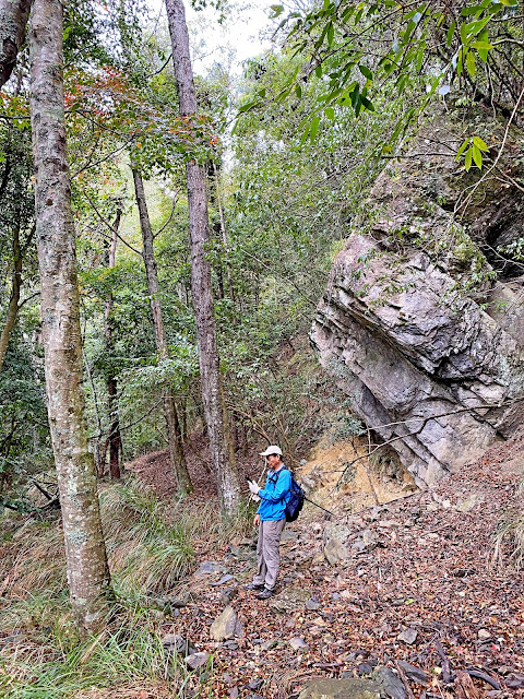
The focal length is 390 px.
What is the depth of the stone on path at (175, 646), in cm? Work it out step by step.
Opposite edges: (161, 640), (193, 649)
True size ≈ 29.3 cm
Size in the image = √((193 - 161)² + (649 - 640)²) = 33 px
Distance from the camera = focal length × true size / size in the image = 390 × 29.3 / 33 = 346.3 cm
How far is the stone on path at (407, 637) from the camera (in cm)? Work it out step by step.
Opposite edges: (397, 637), (417, 636)
True size ≈ 16.7 cm
Size in the image = √((417 - 397)² + (637 - 636)²) = 20 px
Distance from the camera = focal length × true size / size in the image = 390 × 16.7 / 20 = 325.6 cm
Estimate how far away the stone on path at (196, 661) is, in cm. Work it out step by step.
Opposite edges: (184, 659), (208, 659)
True size ≈ 19.9 cm
Size in the image = 208 - 184 = 24 px
Distance from the camera = focal length × true size / size in the image = 390 × 19.9 / 24 = 323.4 cm
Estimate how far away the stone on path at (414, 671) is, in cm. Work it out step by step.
Opposite edges: (397, 664), (427, 680)
True size ≈ 24.2 cm
Size in the image = √((427 - 397)² + (680 - 664)²) = 34 px
Distance from the camera = focal length × true size / size in the image = 390 × 24.2 / 34 = 277.6 cm
